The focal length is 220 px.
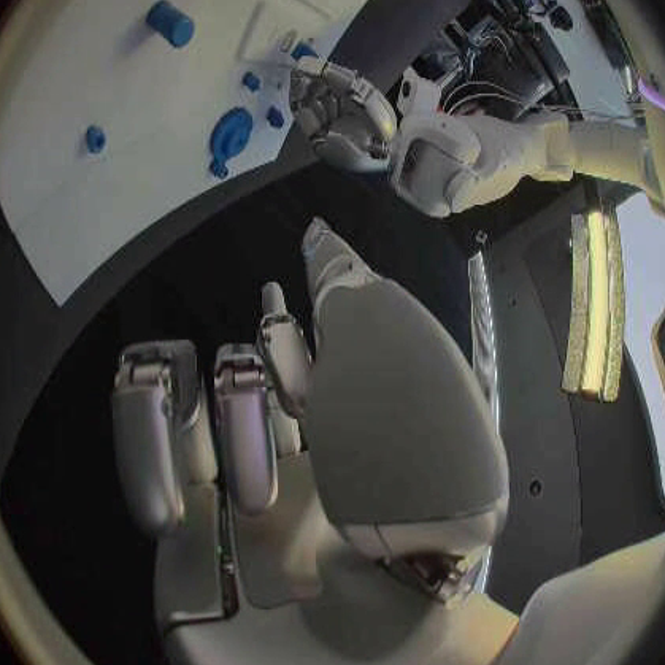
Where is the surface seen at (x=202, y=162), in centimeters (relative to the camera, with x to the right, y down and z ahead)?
(-16.6, -17.1, 20.8)

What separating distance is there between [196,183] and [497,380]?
194.0 centimetres

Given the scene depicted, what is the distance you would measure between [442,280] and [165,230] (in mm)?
1849

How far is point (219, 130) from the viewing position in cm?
18.4

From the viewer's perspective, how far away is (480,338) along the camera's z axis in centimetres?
173.2

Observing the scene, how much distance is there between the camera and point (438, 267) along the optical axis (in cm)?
168.1

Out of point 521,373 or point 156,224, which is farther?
point 521,373

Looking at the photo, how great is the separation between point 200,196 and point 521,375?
1.925m

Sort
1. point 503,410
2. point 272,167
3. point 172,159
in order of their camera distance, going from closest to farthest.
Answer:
point 172,159
point 272,167
point 503,410

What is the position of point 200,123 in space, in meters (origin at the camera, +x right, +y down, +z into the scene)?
(-0.141, -0.177, 0.159)

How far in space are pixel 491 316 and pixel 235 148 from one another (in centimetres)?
225.8

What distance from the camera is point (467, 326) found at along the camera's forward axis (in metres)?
1.812

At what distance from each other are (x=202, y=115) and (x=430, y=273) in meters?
1.658

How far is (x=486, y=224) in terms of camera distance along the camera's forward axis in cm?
213.0

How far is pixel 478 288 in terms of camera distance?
6.815 feet

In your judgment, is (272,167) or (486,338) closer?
(272,167)

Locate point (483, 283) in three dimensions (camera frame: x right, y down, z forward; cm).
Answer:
(170.6, -43.7, 204.5)

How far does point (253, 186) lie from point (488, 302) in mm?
2294

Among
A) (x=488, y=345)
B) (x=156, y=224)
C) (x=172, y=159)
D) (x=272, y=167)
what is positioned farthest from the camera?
(x=488, y=345)

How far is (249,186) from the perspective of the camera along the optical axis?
38.4 centimetres

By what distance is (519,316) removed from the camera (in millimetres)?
1450

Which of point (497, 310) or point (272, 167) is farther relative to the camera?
point (497, 310)

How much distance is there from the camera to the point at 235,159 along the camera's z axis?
10.38 inches
